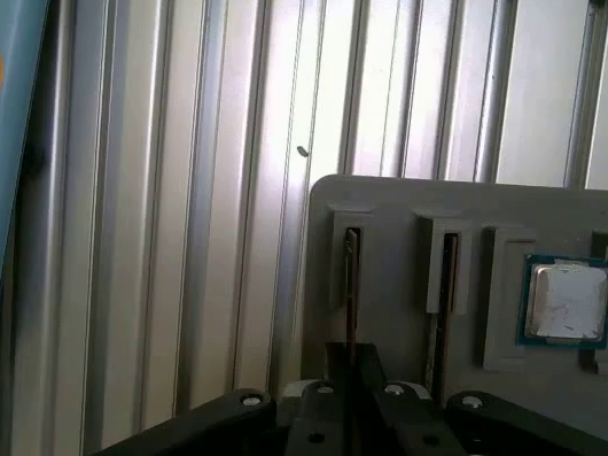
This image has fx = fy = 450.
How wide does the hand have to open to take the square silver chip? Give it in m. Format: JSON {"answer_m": 0.032}
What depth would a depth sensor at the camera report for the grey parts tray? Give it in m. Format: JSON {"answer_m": 0.169}
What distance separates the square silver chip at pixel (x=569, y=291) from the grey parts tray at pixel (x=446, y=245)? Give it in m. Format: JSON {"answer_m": 0.055}
